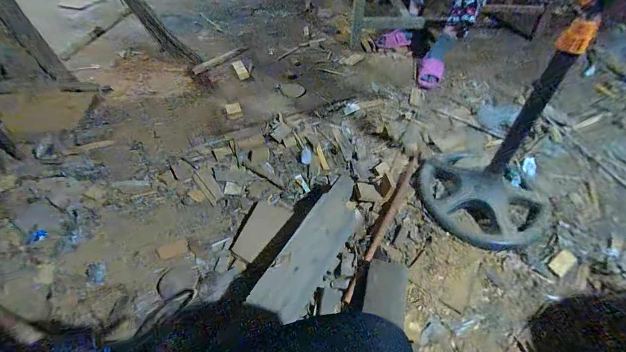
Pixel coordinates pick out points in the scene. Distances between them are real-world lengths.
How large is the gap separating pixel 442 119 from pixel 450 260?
64.4 centimetres

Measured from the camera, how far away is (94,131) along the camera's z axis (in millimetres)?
1074

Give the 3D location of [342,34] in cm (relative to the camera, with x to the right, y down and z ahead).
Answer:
(16.0, -75.6, 157.9)

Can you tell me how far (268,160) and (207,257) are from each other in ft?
1.302

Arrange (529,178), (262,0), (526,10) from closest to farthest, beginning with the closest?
(529,178) < (526,10) < (262,0)

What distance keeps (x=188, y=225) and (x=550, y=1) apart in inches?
77.07

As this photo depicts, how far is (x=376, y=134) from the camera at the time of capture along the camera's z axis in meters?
1.173

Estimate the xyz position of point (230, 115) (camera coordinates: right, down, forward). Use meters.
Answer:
(-0.323, -0.239, 1.173)

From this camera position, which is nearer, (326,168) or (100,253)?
(100,253)

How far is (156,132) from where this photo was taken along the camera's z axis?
1141 millimetres

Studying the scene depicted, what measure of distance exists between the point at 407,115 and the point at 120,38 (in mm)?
1522

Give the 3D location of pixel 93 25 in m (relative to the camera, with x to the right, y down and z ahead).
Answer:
(-1.184, -0.813, 1.624)

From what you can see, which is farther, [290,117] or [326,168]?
[290,117]

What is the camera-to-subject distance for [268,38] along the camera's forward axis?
1.716m

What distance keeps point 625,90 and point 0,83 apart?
2617 millimetres

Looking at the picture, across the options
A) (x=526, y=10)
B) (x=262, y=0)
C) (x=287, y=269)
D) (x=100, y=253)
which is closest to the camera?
(x=287, y=269)

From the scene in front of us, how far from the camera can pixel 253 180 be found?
997mm

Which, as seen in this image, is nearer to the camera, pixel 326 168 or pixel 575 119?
pixel 326 168

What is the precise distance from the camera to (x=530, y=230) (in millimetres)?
870

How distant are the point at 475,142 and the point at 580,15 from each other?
1070 mm

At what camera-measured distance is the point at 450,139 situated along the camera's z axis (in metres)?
1.132

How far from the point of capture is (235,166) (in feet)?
3.341

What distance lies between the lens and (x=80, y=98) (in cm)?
112.9
